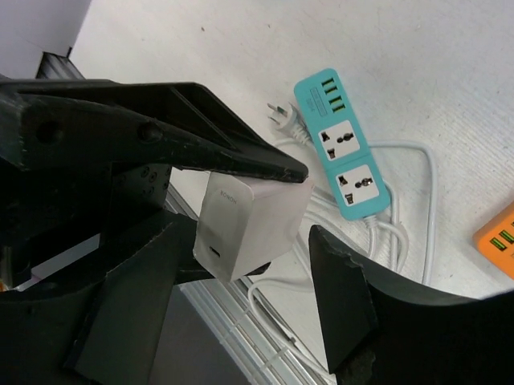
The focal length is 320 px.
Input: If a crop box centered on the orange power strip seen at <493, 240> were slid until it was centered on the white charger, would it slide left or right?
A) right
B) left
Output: B
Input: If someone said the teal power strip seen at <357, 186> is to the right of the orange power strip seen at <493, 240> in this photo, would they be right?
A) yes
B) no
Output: B
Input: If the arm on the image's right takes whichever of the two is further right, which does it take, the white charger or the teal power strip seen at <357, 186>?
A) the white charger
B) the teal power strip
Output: B
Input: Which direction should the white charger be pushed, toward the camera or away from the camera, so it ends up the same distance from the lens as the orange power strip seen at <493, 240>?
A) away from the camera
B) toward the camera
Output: A
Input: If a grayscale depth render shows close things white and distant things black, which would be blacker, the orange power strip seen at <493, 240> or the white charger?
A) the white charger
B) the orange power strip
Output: B
